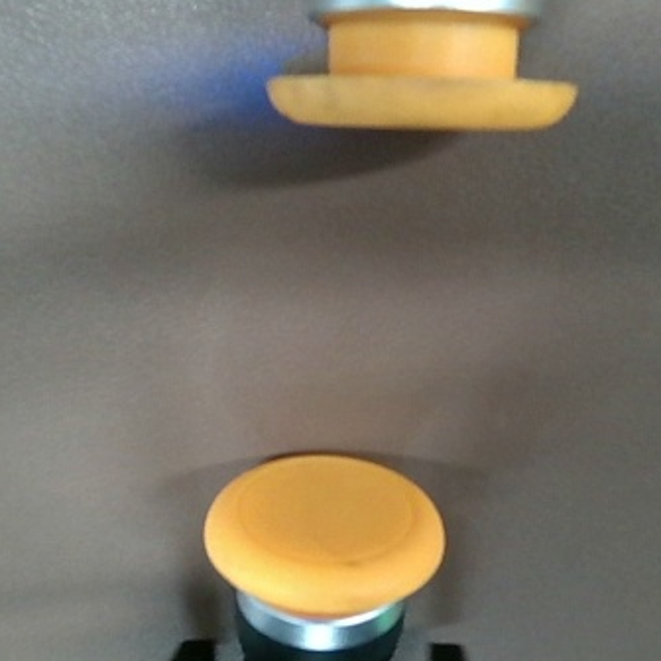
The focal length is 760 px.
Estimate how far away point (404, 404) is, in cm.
13.6
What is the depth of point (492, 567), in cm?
15.2
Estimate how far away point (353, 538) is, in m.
0.119
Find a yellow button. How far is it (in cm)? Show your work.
Position in the image: (321, 536)
Edges: (205, 536), (443, 536)
Span in the image = 443 - 205 = 238 px
Real span ~ 3.8 cm
Distance = focal length * real span / span in the image = 760 * 3.8 / 238 = 12.1 cm
